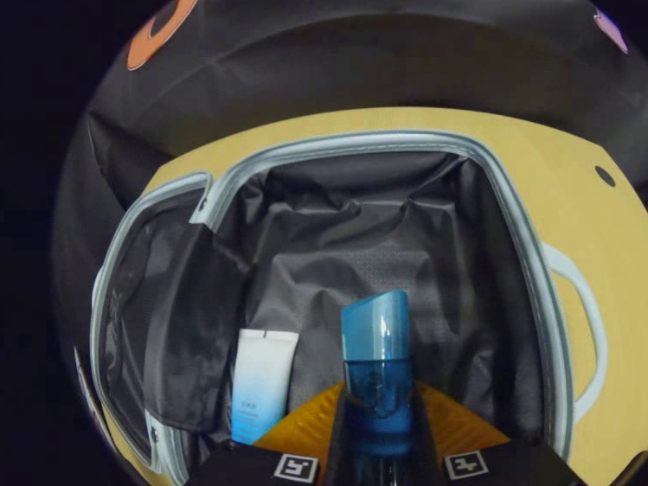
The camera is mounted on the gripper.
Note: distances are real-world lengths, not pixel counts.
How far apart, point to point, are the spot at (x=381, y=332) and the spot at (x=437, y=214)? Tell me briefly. Straight line: 18.4 centimetres.
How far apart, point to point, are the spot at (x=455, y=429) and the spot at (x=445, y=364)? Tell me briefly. Straight line: 11.7 centimetres.
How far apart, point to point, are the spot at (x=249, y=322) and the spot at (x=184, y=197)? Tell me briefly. Straight line: 26.0 centimetres.
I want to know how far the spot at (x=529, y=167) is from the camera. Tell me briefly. 28.7 centimetres from the camera.
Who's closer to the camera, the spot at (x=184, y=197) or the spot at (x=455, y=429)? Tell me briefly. Looks like the spot at (x=455, y=429).
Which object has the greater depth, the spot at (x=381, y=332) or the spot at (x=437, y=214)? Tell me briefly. the spot at (x=437, y=214)
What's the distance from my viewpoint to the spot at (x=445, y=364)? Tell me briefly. 17.5 centimetres from the camera.
